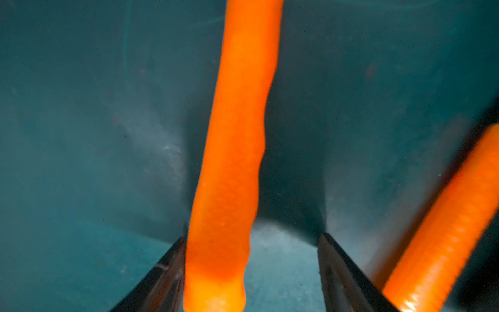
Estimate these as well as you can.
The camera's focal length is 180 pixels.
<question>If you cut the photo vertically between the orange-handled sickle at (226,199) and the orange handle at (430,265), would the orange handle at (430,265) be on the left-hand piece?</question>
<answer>No.</answer>
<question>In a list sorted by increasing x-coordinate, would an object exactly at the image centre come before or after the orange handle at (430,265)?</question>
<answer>Before.</answer>
